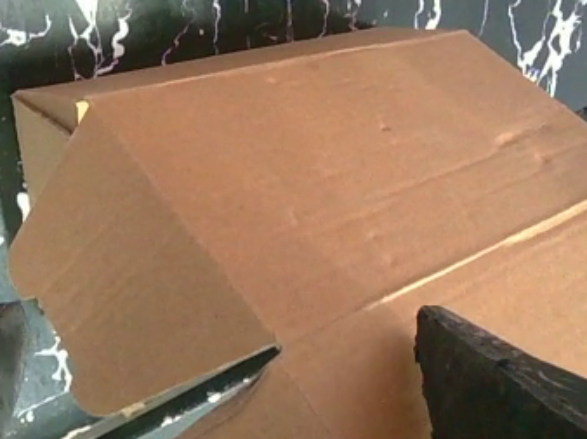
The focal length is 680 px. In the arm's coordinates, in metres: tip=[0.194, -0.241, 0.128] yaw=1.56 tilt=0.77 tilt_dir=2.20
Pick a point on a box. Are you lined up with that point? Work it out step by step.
Box: pixel (235, 205)
Going straight down, the gripper lands at: (201, 305)
Error right in the picture ≈ 0.022 m
Error up in the picture ≈ 0.013 m
Picture right, in the arm's axes = (cos(yaw), sin(yaw)) = (cos(1.56), sin(1.56)) = (0.011, 1.000)
Picture up, in the arm's axes = (-sin(yaw), cos(yaw)) = (-1.000, 0.011)
Move = error right × picture right + error up × picture up = 0.022 × (0.011, 1.000) + 0.013 × (-1.000, 0.011) = (-0.013, 0.022) m
Target = tip + move = (0.194, -0.241) + (-0.013, 0.022) = (0.181, -0.219) m
Distance to move = √((-0.013)² + 0.022²) = 0.026 m
Lined up (within 0.02 m)? 0.026 ≥ 0.02, so no
